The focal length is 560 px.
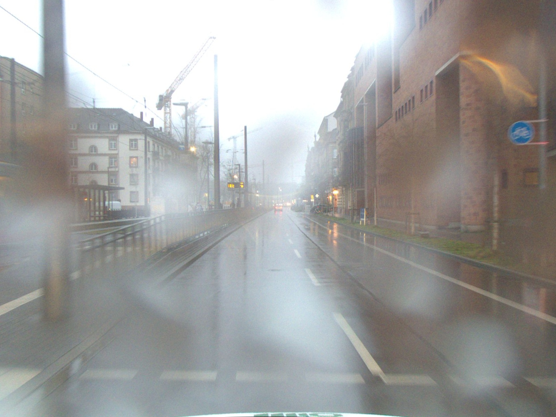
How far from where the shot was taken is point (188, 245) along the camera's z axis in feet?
58.6

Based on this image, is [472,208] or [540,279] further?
[472,208]

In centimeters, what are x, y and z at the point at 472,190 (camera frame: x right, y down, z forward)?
(963, -83, 2797)

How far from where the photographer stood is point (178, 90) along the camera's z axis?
19.2 metres

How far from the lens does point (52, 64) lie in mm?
7286

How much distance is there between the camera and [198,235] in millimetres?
20637

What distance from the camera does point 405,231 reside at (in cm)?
2642

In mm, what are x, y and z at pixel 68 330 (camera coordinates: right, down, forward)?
(-2561, 1419, 6825)

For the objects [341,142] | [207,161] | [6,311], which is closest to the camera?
[6,311]

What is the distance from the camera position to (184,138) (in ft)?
64.2

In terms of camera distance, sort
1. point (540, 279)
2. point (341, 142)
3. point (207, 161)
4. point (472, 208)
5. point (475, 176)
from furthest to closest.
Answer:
point (341, 142) > point (472, 208) > point (475, 176) > point (207, 161) > point (540, 279)

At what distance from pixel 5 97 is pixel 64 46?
235 ft

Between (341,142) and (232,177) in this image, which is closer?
(232,177)

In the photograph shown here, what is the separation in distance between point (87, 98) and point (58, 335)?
117 inches

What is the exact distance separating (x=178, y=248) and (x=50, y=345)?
9.61 meters

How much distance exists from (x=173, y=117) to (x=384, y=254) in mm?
12272

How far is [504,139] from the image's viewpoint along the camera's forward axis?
1726 centimetres

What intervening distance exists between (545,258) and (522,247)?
0.60 m

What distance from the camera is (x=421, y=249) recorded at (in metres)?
26.2

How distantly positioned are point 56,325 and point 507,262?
41.8 feet

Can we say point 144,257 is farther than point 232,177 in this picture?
No

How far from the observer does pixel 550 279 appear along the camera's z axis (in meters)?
12.3

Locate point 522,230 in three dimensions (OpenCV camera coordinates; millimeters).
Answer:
(6488, 564, 14997)
